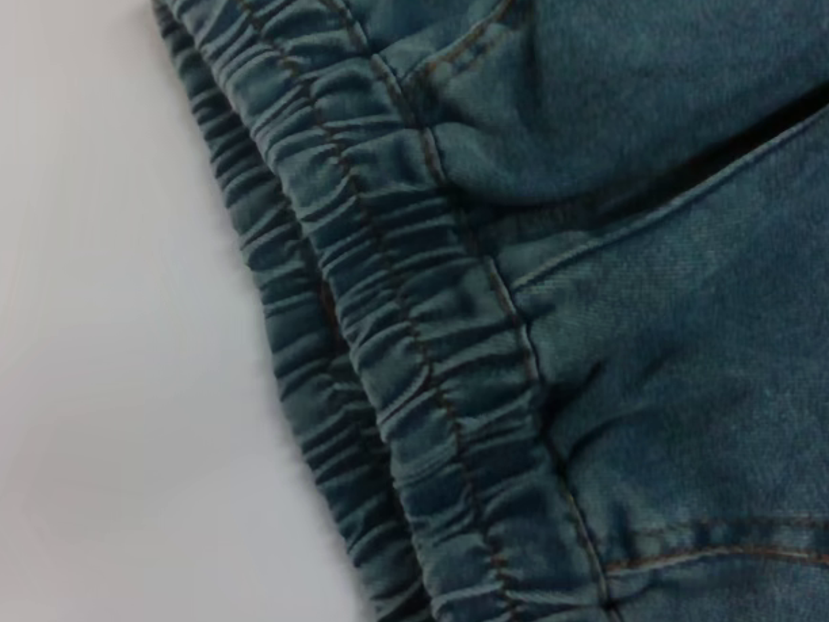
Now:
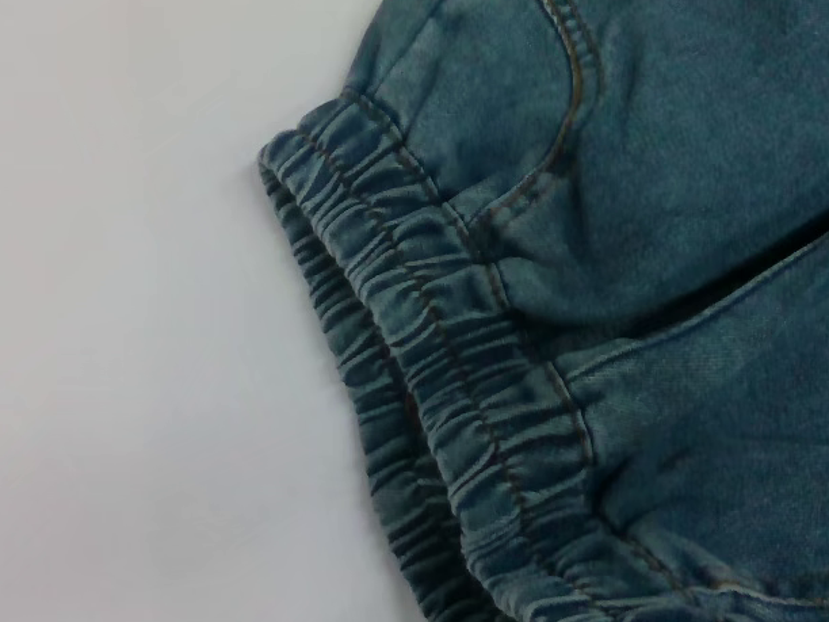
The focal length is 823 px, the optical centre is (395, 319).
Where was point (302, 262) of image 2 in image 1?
[202, 121]
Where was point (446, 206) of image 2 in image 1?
[376, 58]
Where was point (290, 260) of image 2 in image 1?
[188, 119]
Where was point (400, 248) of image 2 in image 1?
[318, 106]
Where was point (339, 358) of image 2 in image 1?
[243, 237]
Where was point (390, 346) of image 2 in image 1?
[302, 221]
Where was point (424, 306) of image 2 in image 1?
[344, 175]
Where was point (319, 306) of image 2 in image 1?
[221, 176]
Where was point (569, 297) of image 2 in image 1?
[515, 171]
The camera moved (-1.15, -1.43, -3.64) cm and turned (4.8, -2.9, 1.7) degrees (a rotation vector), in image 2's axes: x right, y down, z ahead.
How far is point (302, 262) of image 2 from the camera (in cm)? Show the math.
In image 1: (202, 121)
Lens distortion: small
Without the rotation = (202, 121) rotated by (-4.8, 2.9, -1.7) degrees = (244, 199)
Parallax in y = 199 − 262 = -63 px
Pixels from centre = 199 − 319 = -120 px
Depth = (focal length × move down − pixels from centre × move ahead) / parallax = (823 × (-1.43) − (-120) × (-3.64)) / (-63) = (-1176.89 − 436.8) / (-63) = -1613.69 / (-63) = 25.6 cm
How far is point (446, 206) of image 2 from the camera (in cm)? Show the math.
In image 1: (376, 58)
Lens distortion: small
Without the rotation = (376, 58) rotated by (-4.8, 2.9, -1.7) degrees = (411, 132)
Parallax in y = 132 − 206 = -74 px
Pixels from centre = 132 − 319 = -187 px
Depth = (focal length × move down − pixels from centre × move ahead) / parallax = (823 × (-1.43) − (-187) × (-3.64)) / (-74) = (-1176.89 − 680.68) / (-74) = -1857.57 / (-74) = 25.1 cm
